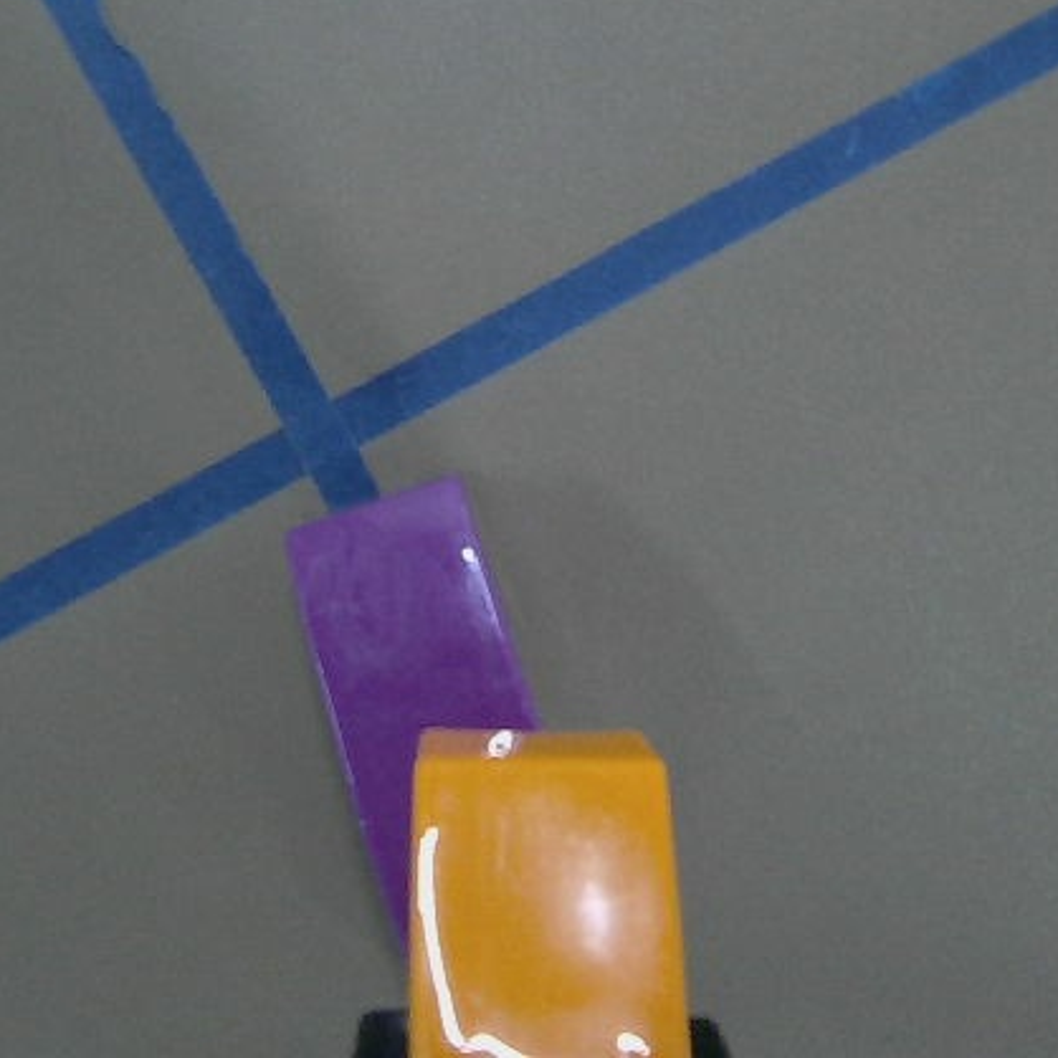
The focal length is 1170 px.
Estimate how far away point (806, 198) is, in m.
0.21
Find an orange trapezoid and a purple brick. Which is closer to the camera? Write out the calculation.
Orange trapezoid: at (540, 892), depth: about 13.3 cm
Purple brick: at (406, 618), depth: about 18.6 cm
Compare the depths: 13.3 < 18.6
Closer: orange trapezoid
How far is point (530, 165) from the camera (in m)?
0.21
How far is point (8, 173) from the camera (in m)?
0.21
